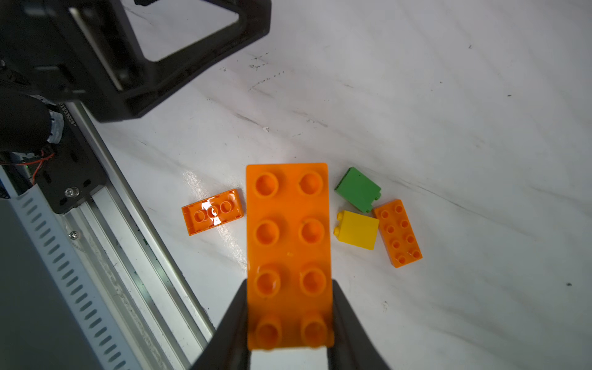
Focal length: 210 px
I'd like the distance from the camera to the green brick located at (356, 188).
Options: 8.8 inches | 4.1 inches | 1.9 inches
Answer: 8.8 inches
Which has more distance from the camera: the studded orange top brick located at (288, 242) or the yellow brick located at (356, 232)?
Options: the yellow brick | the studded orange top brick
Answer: the yellow brick
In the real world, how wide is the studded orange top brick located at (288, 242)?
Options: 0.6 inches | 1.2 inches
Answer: 1.2 inches
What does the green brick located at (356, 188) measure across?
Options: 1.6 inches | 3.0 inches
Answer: 1.6 inches
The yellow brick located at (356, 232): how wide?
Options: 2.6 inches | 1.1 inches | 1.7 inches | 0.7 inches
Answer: 1.7 inches
